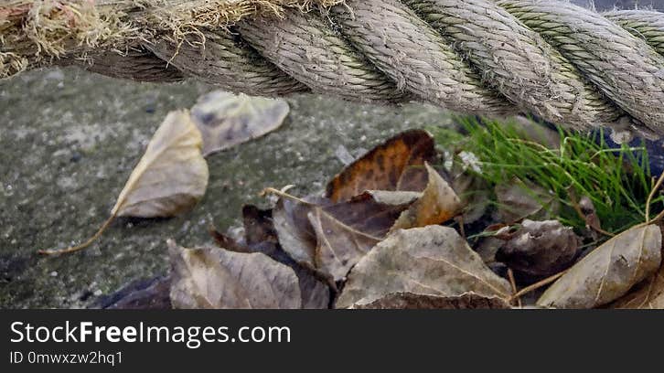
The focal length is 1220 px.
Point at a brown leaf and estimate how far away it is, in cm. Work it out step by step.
Pixel: (420, 269)
Endpoints: (350, 272), (506, 282)
Span in pixels = √((506 - 350)² + (282 - 272)²) = 156 px
Real span ≈ 6.7 cm
Depth = focal length · real span / span in pixels = 1220 · 6.7 / 156 = 52.4 cm
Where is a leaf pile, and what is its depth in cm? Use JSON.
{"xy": [433, 249], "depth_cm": 53.3}
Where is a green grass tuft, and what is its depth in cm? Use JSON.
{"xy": [571, 172], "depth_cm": 62.8}
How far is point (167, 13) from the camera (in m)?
0.45
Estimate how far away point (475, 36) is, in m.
0.48
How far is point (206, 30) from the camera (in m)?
0.47
